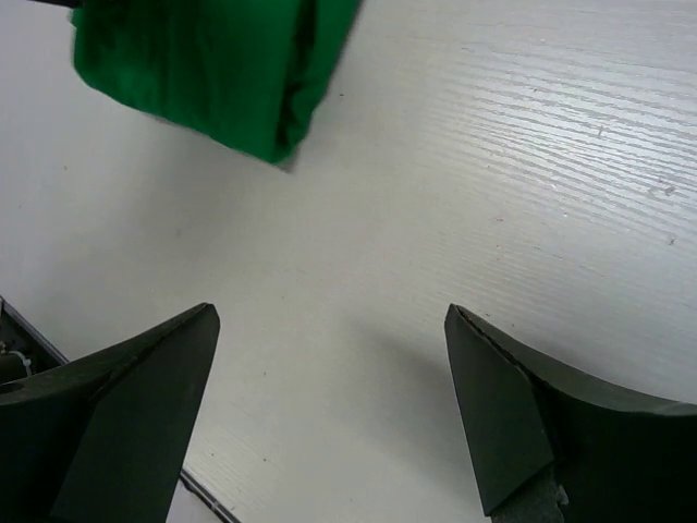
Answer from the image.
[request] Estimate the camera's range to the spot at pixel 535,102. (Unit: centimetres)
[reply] 21.6 centimeters.
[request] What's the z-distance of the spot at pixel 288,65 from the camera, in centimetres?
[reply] 26.9 centimeters.
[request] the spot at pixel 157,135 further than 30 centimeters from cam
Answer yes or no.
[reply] Yes.
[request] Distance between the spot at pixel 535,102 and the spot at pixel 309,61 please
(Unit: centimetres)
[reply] 14.2 centimeters.
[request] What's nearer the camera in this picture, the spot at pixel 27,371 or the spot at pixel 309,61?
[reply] The spot at pixel 309,61.
